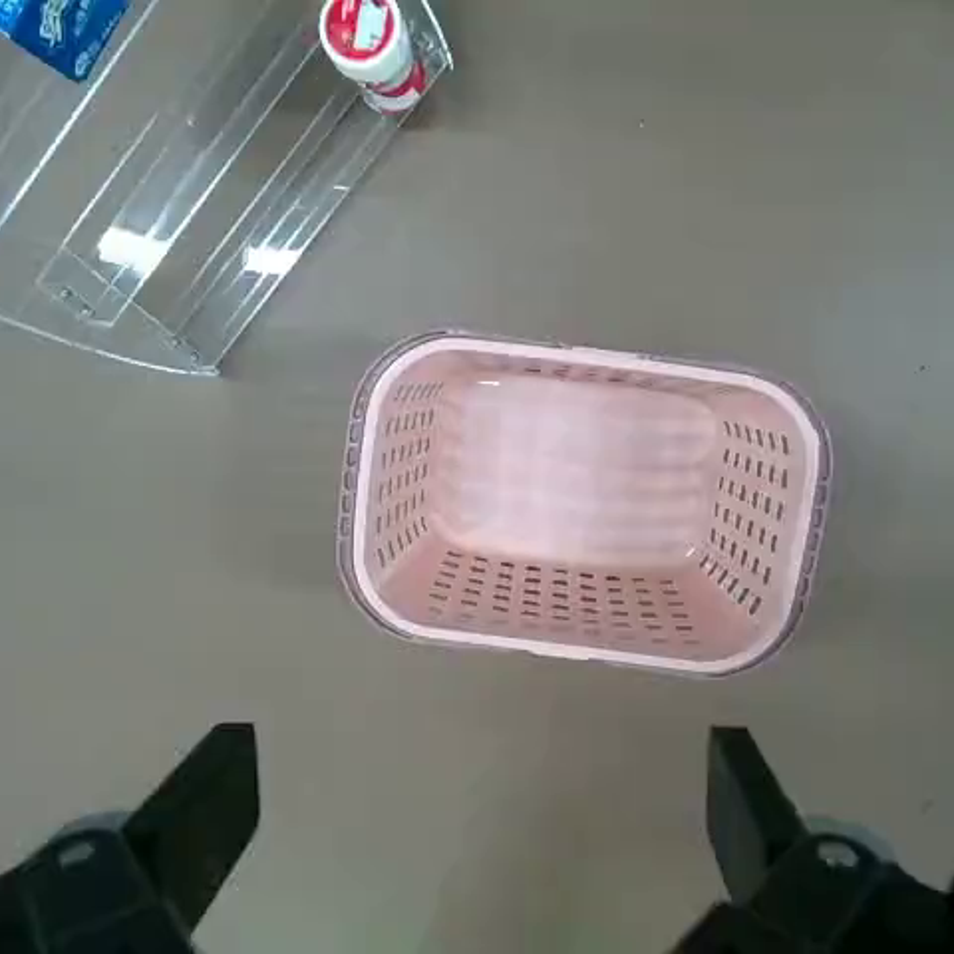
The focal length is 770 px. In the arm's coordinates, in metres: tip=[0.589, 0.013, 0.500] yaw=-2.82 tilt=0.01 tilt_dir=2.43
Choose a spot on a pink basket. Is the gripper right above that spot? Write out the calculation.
Pink basket: pixel (575, 356)
Going straight down, the gripper lands at: (525, 468)
Offset right in the image ≈ 0.033 m
Offset up in the image ≈ 0.087 m
Image right, in the arm's axes = (cos(yaw), sin(yaw)) = (cos(-2.82), sin(-2.82)) = (-0.949, -0.316)
Image up, in the arm's axes = (-sin(yaw), cos(yaw)) = (0.316, -0.949)
Move = offset right × image right + offset up × image up = 0.033 × (-0.949, -0.316) + 0.087 × (0.316, -0.949) = (-0.004, -0.093) m
Target = tip + move = (0.589, 0.013) + (-0.004, -0.093) = (0.585, -0.080) m
Length of the move = √((-0.004)² + (-0.093)²) = 0.093 m
Lined up (within 0.02 m)? 0.093 ≥ 0.02, so no
